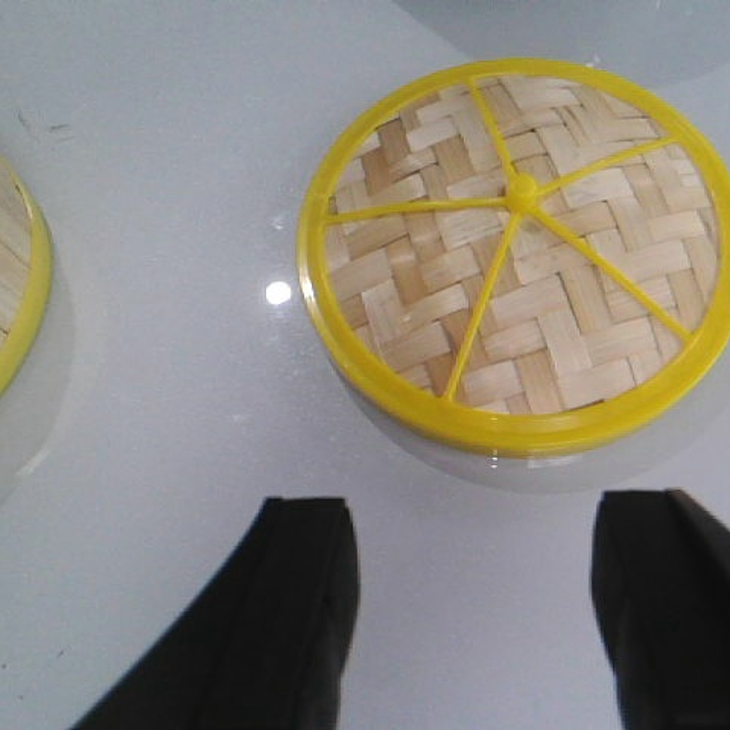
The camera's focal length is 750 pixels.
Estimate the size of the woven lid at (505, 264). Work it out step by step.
Real span ≈ 21.7 cm
Edge pixels: (335, 356), (714, 152)
Apparent span = √((714 - 335)² + (356 - 152)²) = 430 px
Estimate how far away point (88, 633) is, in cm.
31.1
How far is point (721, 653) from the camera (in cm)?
8.1
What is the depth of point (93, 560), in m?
0.323
